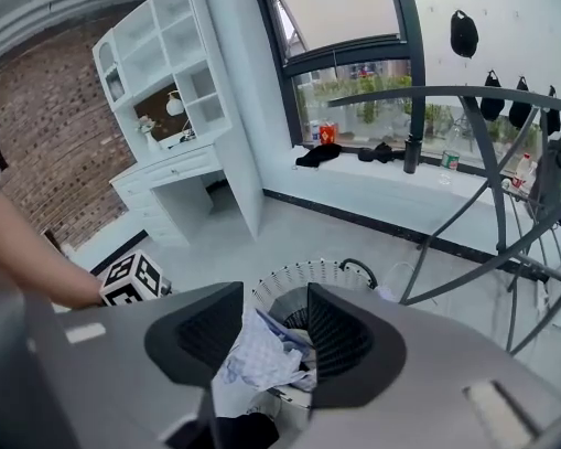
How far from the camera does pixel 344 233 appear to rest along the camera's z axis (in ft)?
3.568

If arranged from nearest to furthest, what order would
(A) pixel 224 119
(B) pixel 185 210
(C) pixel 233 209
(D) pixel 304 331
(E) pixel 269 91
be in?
(D) pixel 304 331, (E) pixel 269 91, (A) pixel 224 119, (B) pixel 185 210, (C) pixel 233 209

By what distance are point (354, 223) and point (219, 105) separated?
1.350 metres

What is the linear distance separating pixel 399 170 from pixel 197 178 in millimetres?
1630

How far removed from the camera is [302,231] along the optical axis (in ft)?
3.903

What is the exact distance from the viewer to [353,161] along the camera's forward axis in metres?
0.996

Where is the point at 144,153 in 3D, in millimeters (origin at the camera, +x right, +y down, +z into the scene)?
(-1231, -607, 1158)

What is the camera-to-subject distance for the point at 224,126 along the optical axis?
3.554ft

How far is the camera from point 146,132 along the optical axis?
1083 mm

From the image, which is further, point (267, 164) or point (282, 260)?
point (267, 164)

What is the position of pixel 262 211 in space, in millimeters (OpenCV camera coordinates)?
(-156, -116, 1463)

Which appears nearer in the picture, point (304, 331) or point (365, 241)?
point (304, 331)

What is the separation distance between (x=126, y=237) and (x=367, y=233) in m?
2.266

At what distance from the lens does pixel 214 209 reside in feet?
5.459

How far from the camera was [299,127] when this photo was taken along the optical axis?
1.249 metres

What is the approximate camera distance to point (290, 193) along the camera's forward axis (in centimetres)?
137.2

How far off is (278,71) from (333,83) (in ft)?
1.359

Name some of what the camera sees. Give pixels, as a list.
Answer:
- drying rack (496, 149)
